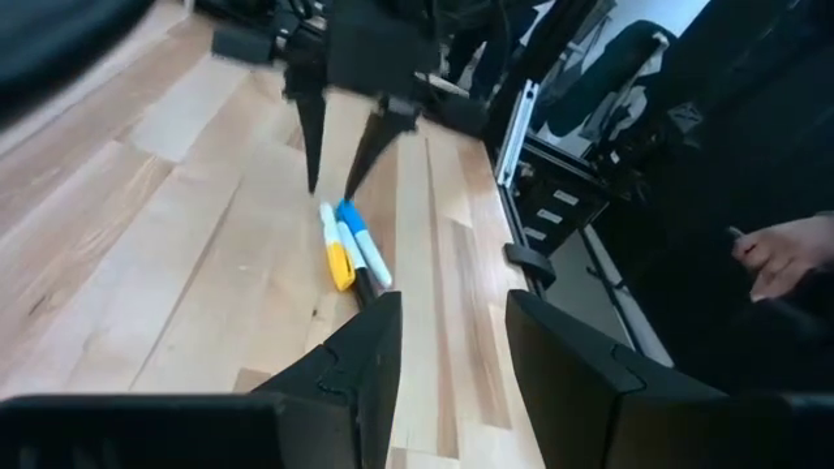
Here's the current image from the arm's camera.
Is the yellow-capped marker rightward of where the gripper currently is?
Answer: no
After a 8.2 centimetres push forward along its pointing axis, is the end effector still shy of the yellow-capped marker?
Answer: yes
